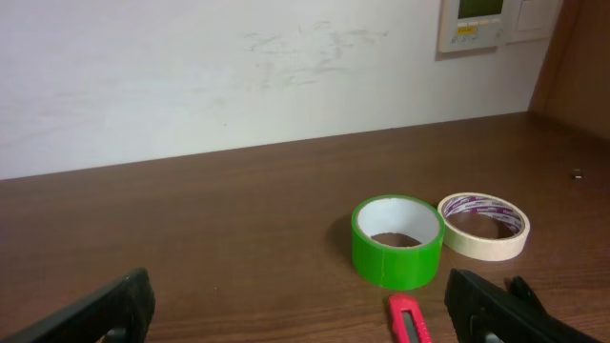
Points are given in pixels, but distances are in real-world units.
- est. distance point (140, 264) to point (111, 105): 345 mm
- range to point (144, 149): 607 mm
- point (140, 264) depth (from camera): 357 mm
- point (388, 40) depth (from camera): 558 mm
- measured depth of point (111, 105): 560 mm
